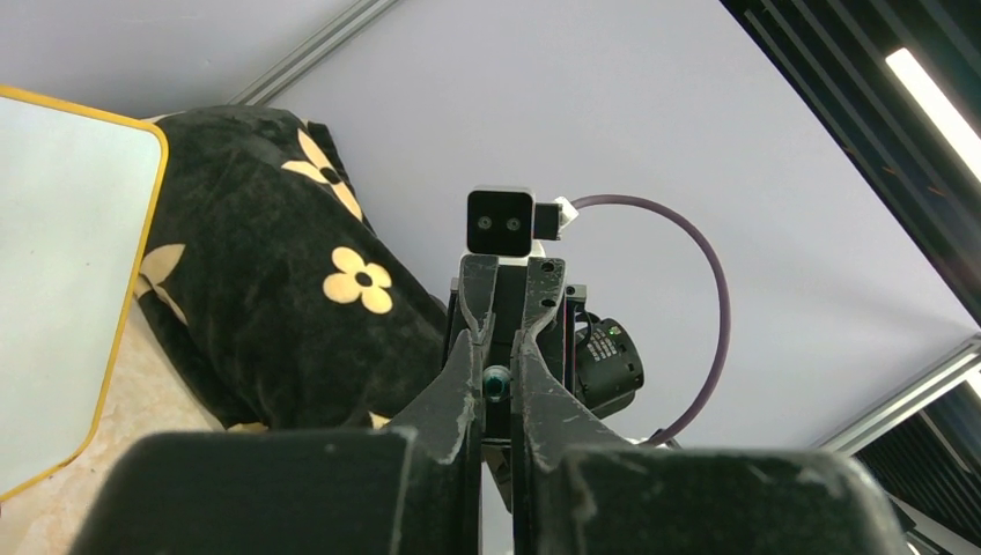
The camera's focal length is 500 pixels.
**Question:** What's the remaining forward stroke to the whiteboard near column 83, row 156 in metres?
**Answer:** 0.177 meters.

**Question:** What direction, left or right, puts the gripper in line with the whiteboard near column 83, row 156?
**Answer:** Left.

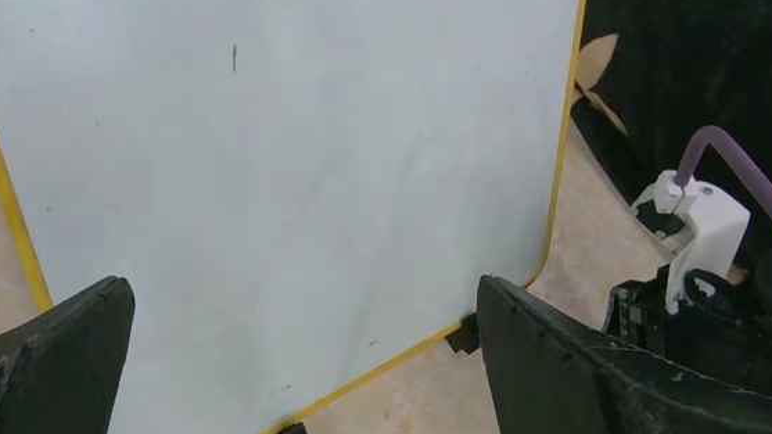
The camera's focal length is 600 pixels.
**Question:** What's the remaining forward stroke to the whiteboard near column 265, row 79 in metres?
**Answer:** 0.136 meters.

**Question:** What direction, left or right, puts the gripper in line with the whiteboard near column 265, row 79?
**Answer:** Left.

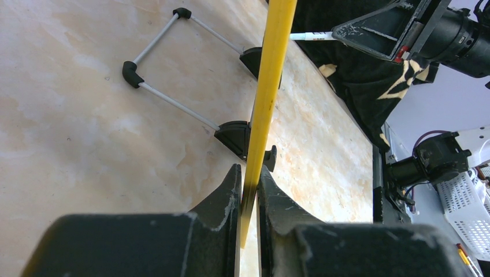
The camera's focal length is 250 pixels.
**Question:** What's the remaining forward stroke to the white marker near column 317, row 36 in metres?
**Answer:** 0.240 meters.

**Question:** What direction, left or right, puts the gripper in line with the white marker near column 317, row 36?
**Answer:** Right.

